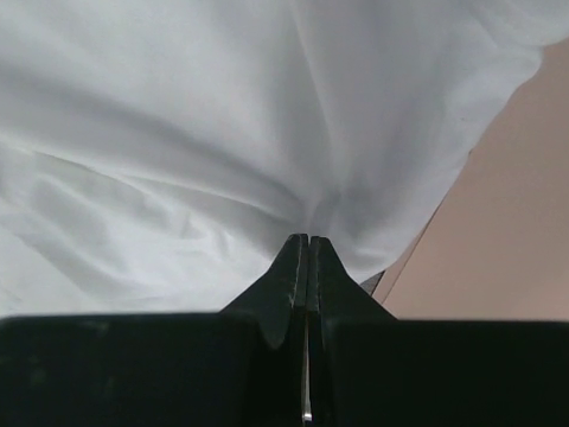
(1) Guess how far the white cloth near column 234, row 81 is from the lens.
Solution: 11.8 cm
(2) Judging from the image, how far is the white cloth near column 234, row 81 from the surface at column 53, row 297?
Solution: 13.9 cm
(3) Is the surface at column 112, row 141 at a shallower depth than the surface at column 270, row 32?
Solution: no
(4) Which sits further from the lens, the surface at column 172, row 218 or the surface at column 109, row 4?
Solution: the surface at column 172, row 218
(5) Which object lies further away from the lens, the surface at column 53, row 297 or the surface at column 24, row 327?
Solution: the surface at column 53, row 297
